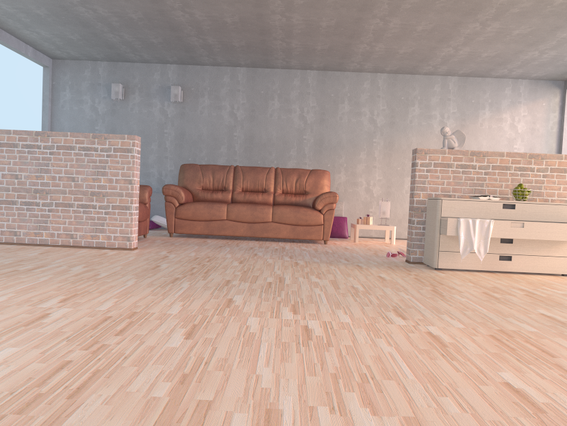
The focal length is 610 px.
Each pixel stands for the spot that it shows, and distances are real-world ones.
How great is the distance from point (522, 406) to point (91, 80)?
868cm

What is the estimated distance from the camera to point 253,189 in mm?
8179

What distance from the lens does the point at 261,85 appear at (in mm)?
9180

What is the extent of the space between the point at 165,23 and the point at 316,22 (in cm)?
173

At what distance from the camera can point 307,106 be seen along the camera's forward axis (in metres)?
9.18

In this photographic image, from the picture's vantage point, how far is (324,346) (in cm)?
226

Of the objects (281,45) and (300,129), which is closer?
(281,45)

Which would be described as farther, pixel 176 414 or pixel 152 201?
pixel 152 201

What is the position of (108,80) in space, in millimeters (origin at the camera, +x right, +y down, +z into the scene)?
(-2639, -1991, 9190)

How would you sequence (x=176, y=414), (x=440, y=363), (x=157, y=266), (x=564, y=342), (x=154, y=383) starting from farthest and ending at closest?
(x=157, y=266) → (x=564, y=342) → (x=440, y=363) → (x=154, y=383) → (x=176, y=414)

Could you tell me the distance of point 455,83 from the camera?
361 inches

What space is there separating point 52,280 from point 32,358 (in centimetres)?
175

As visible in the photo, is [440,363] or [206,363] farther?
[440,363]

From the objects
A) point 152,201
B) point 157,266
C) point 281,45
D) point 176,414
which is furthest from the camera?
point 152,201

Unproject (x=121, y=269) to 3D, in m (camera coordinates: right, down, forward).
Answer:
(-1.12, 0.39, 4.18)

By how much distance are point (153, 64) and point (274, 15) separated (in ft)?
10.7

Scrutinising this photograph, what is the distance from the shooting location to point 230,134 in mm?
9201

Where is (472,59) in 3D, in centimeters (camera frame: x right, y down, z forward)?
(247, -201, 806)

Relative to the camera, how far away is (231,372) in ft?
6.15

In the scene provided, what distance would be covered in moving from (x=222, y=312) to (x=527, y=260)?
326cm

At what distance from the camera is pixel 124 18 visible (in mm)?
6845

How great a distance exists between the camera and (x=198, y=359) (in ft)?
6.58

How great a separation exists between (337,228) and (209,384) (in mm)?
7211
